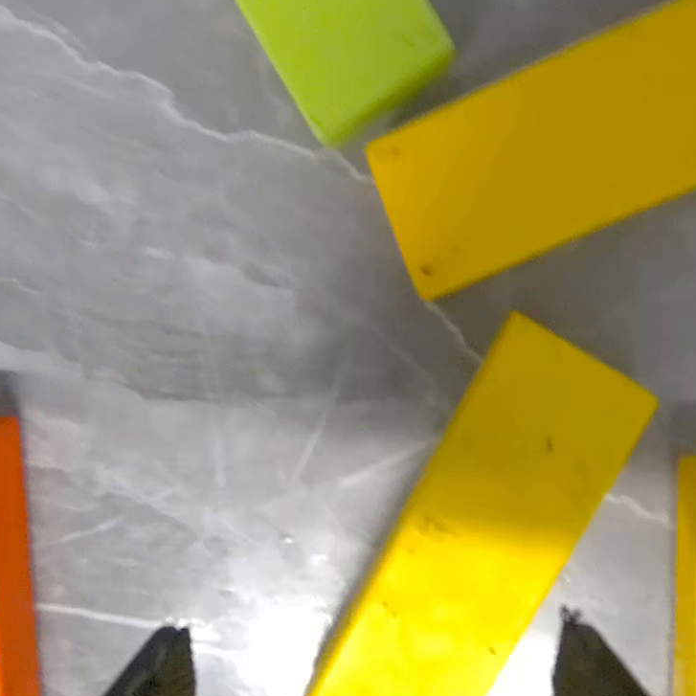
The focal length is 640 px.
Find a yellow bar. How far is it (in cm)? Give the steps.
Position in the image: (546, 427)
Endpoints: (399, 518), (541, 602)
Size in pixels = √((541 − 399)² + (602 − 518)²) = 165 px
True size ≈ 3.1 cm
Distance from the camera = focal length × true size ÷ size in pixels = 640 × 3.1 ÷ 165 = 12.0 cm
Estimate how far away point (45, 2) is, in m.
0.142
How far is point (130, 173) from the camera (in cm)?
14.2
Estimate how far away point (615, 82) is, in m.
0.115
